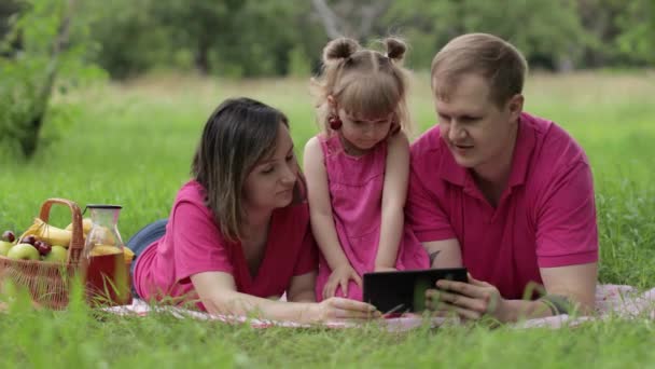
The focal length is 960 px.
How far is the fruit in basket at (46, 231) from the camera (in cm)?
470.3
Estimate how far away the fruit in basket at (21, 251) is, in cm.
450.4
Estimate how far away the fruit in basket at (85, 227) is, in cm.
488.3
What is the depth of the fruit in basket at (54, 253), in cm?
457.8
